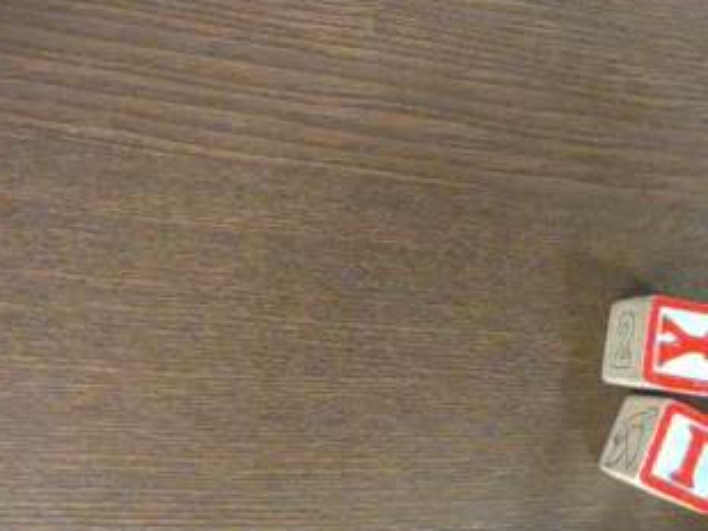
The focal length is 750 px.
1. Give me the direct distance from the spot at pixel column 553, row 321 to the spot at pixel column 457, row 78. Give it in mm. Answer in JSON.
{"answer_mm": 95}
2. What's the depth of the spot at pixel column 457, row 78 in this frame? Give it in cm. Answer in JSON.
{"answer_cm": 27.4}
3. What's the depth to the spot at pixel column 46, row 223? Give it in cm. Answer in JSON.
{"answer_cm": 25.3}
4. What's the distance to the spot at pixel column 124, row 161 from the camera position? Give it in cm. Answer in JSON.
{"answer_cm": 25.9}
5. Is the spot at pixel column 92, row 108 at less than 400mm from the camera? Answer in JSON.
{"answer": true}
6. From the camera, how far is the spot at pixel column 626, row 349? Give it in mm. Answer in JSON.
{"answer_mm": 249}
